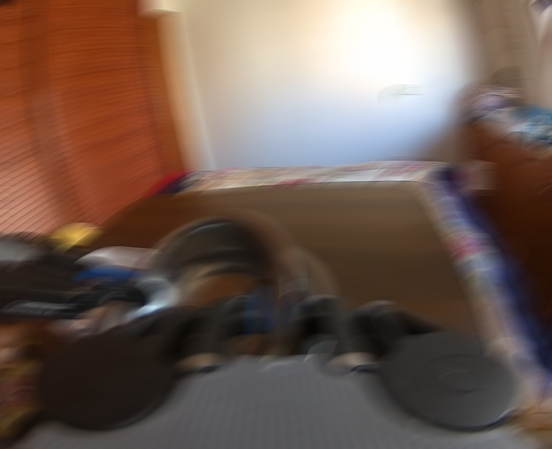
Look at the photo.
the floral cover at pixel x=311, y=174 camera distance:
1.32 m.
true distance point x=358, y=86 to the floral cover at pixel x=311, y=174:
0.99 m.
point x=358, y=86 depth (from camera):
1.68 m.
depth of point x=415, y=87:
1.54 m.
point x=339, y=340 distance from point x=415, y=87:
2.12 m.
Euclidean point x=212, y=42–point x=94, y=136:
1.57 m.
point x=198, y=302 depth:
0.18 m.
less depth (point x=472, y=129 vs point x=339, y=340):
Point x=339, y=340.
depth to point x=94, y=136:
0.84 m.
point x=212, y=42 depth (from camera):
1.78 m.
